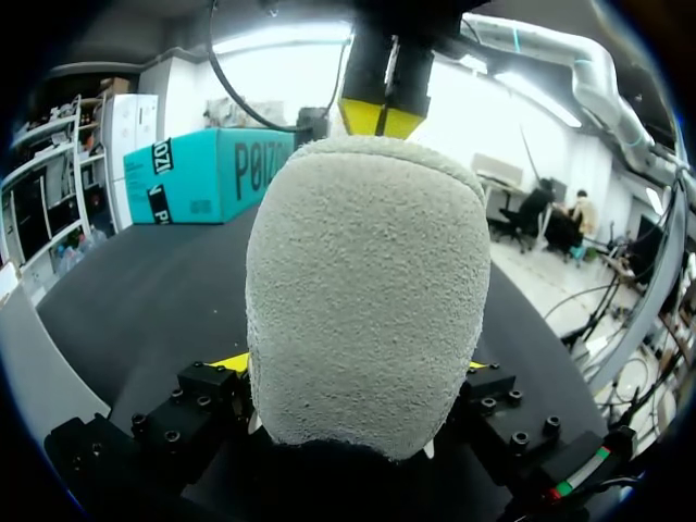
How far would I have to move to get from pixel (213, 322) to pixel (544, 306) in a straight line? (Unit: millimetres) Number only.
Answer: 2314
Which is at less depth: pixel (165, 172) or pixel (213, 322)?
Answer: pixel (213, 322)
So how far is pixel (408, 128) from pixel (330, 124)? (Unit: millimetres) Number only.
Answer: 2815
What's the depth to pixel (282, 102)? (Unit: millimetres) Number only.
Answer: 2160
